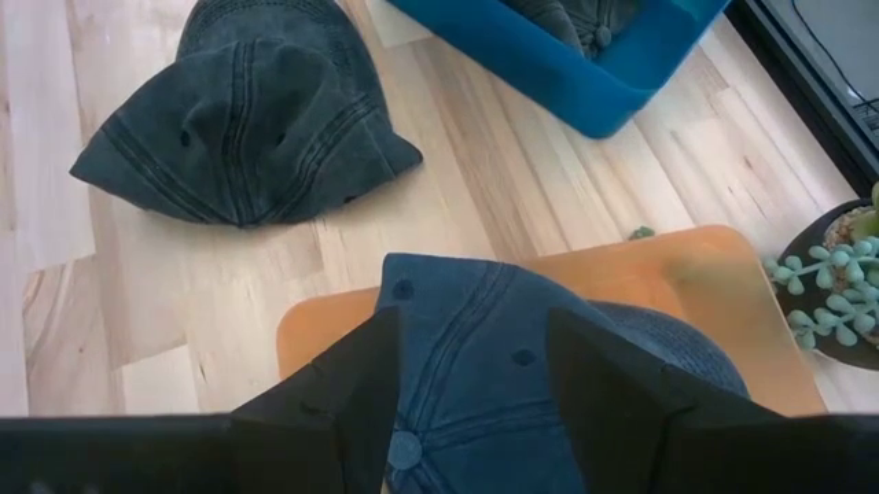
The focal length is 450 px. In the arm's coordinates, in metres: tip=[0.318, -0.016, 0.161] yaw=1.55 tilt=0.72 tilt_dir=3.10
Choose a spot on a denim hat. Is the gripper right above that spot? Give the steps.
Denim hat: pixel (489, 395)
Where the gripper would land: (458, 369)
Error right in the picture ≈ 0.014 m
Error up in the picture ≈ -0.011 m
Picture right, in the arm's axes = (cos(yaw), sin(yaw)) = (cos(1.55), sin(1.55)) = (0.021, 1.000)
Picture up, in the arm's axes = (-sin(yaw), cos(yaw)) = (-1.000, 0.021)
Move = error right × picture right + error up × picture up = 0.014 × (0.021, 1.000) + (-0.011) × (-1.000, 0.021) = (0.011, 0.014) m
Target = tip + move = (0.318, -0.016) + (0.011, 0.014) = (0.329, -0.002) m
Length of the move = √(0.011² + 0.014²) = 0.018 m
Lined up (within 0.02 m)? 0.018 < 0.02, so yes
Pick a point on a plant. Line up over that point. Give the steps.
Plant: pixel (843, 268)
Where the gripper would land: (458, 369)
Error right in the picture ≈ 0.204 m
Error up in the picture ≈ 0.053 m
Picture right, in the arm's axes = (cos(yaw), sin(yaw)) = (cos(1.55), sin(1.55)) = (0.021, 1.000)
Picture up, in the arm's axes = (-sin(yaw), cos(yaw)) = (-1.000, 0.021)
Move = error right × picture right + error up × picture up = 0.204 × (0.021, 1.000) + 0.053 × (-1.000, 0.021) = (-0.049, 0.205) m
Target = tip + move = (0.318, -0.016) + (-0.049, 0.205) = (0.269, 0.189) m
Length of the move = √((-0.049)² + 0.205²) = 0.211 m
Lined up to begin with (within 0.02 m)? 0.211 ≥ 0.02, so no
